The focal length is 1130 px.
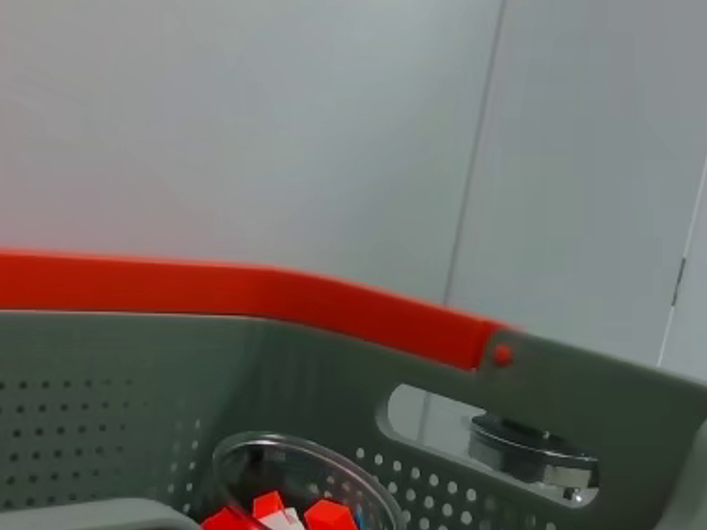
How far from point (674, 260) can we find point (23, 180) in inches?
26.29

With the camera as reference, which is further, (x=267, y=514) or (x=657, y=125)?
(x=657, y=125)

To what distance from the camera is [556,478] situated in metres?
0.623

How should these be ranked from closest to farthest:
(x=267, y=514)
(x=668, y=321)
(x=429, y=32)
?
(x=267, y=514)
(x=429, y=32)
(x=668, y=321)

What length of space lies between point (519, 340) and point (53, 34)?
0.225 meters

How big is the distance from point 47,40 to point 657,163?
576 millimetres

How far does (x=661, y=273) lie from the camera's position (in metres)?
0.968

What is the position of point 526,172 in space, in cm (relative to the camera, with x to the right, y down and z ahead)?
(11.1, -5.9, 73.7)

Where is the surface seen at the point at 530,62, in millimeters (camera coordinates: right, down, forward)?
(108, -123, 709)

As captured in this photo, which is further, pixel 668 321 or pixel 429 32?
pixel 668 321

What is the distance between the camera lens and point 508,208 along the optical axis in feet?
2.390

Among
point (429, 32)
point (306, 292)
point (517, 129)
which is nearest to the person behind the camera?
point (306, 292)

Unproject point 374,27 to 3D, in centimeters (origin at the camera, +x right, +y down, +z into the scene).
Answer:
(1.0, -12.2, 59.6)

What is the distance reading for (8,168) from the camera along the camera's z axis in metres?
0.449

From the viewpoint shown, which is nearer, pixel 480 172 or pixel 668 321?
pixel 480 172

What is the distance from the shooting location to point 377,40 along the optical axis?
599 mm

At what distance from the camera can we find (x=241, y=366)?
0.529m

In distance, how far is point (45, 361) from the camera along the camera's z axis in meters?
0.456

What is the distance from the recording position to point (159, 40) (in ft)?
1.616

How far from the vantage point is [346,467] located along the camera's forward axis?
1.409 ft

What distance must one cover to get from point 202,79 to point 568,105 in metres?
0.322

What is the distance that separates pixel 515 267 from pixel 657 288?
0.856 feet

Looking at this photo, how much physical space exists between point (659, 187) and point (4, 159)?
60.6 cm
